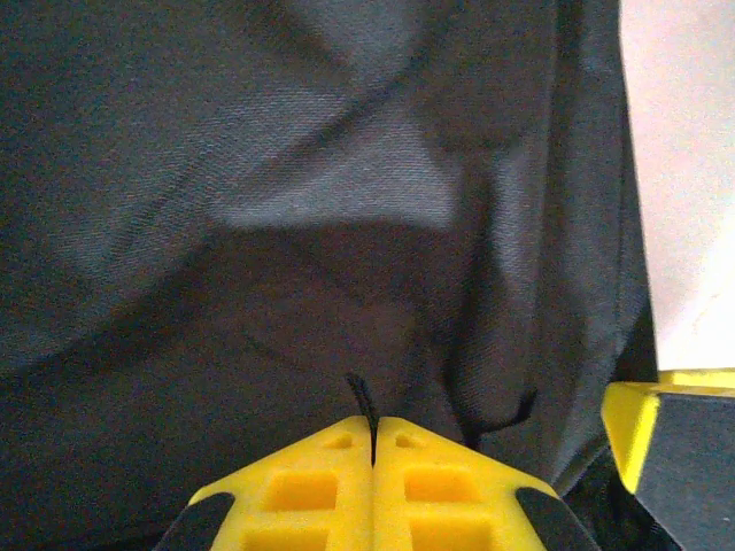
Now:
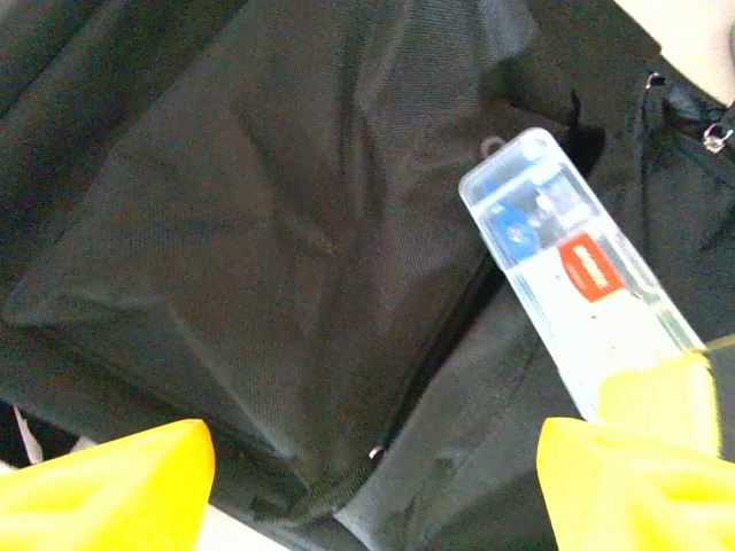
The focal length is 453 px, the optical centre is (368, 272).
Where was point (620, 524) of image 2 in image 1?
on the gripper
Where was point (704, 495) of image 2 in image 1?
on the gripper
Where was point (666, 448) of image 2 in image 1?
on the gripper
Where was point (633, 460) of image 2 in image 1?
on the gripper
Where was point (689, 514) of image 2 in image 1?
on the gripper
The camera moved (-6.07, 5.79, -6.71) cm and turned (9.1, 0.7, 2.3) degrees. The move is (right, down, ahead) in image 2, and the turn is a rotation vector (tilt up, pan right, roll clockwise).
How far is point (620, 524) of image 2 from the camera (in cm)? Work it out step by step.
Match in image 1: it moves with the camera, so can't triangulate
Depth by eye ≈ 6.5 cm
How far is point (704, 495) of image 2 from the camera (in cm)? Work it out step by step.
Match in image 1: it moves with the camera, so can't triangulate
Depth by eye ≈ 6.8 cm
